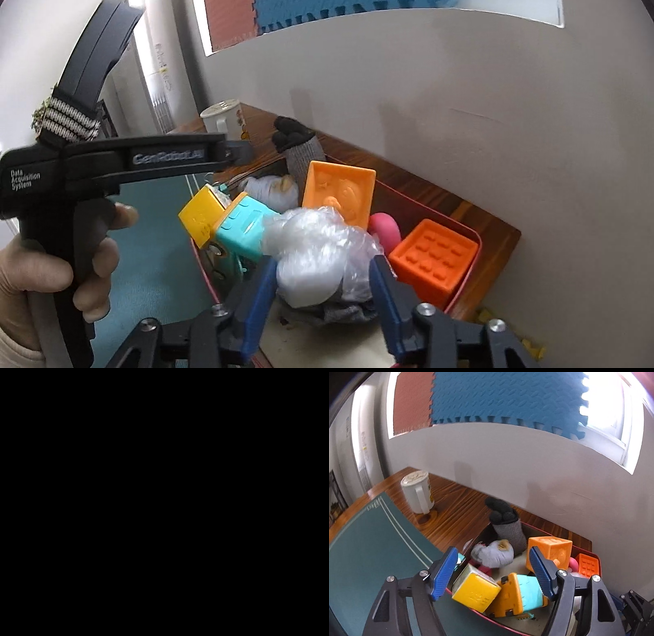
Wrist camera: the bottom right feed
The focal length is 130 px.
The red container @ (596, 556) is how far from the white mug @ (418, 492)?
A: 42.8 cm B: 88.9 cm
A
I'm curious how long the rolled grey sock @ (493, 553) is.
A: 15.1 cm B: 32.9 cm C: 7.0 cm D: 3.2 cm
C
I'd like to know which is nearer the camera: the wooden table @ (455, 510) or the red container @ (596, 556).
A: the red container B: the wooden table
A
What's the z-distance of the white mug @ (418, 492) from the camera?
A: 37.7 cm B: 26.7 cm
B
